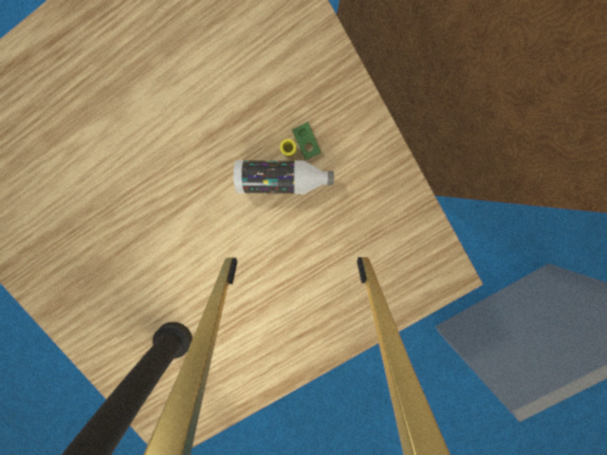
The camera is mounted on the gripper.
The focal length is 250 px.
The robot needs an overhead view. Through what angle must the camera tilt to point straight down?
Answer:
10 degrees
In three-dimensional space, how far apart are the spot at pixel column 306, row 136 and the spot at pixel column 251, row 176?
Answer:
5.8 in
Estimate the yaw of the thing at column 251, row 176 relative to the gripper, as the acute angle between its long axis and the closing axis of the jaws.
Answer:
1 degree
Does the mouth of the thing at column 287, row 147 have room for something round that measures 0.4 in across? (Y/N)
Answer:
Y
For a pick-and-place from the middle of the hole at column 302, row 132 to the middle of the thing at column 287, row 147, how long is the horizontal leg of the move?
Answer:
1.7 in
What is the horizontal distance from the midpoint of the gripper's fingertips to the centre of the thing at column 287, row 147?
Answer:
4.7 in
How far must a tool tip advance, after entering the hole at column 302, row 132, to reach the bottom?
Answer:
0.3 in
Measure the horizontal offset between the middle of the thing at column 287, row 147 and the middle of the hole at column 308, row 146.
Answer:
1.7 in
